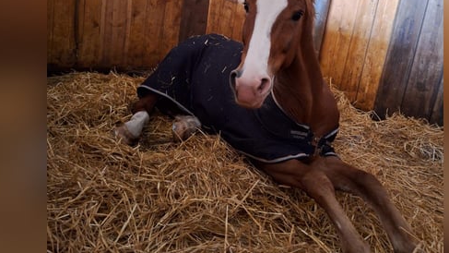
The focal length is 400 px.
(1) how far away is the navy blue horse blanket from the camera in this shot
Answer in a sentence.
Solution: From the lens, the navy blue horse blanket is about 6.6 ft away.
(2) Tell me the distance from the camera to the chestnut horse. Answer in a sentence.
Solution: The chestnut horse appears at a camera distance of 5.8 ft.
